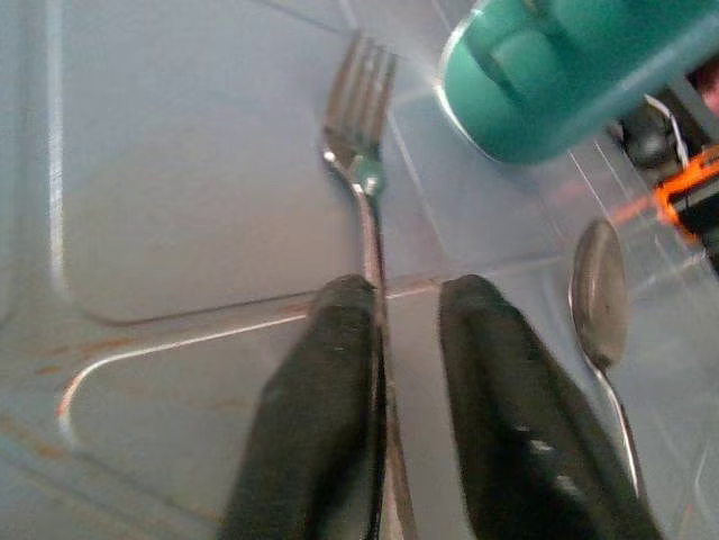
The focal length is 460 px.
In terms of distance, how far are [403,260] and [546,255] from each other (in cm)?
8.9

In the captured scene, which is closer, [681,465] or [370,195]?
[370,195]

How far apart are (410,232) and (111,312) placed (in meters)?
0.08

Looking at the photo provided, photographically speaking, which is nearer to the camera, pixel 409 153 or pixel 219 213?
pixel 219 213

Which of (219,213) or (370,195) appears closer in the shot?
(219,213)

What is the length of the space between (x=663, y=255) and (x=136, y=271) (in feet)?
1.30

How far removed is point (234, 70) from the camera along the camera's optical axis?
0.395 ft

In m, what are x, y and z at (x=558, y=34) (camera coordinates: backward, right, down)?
(-0.160, 0.069, -0.080)

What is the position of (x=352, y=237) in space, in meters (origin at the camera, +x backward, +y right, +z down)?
(-0.120, -0.003, -0.006)

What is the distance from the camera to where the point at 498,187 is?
7.63 inches

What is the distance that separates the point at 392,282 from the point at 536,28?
0.11m

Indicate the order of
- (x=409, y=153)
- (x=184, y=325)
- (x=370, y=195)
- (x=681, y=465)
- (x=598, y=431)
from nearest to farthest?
(x=598, y=431)
(x=184, y=325)
(x=370, y=195)
(x=409, y=153)
(x=681, y=465)

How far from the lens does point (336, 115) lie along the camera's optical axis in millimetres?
138

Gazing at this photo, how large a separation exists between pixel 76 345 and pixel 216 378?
0.02 meters

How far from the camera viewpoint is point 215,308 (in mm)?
89

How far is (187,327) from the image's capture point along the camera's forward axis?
0.279 ft

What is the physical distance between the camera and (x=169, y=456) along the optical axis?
0.240 feet

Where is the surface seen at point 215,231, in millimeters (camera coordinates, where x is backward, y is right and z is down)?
(-97, -31, -7)

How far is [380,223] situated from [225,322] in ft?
0.18

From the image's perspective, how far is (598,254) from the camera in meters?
0.19

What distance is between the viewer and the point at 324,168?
0.409ft

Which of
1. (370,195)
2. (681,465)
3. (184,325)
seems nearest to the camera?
(184,325)

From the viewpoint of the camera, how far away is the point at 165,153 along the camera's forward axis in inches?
3.80
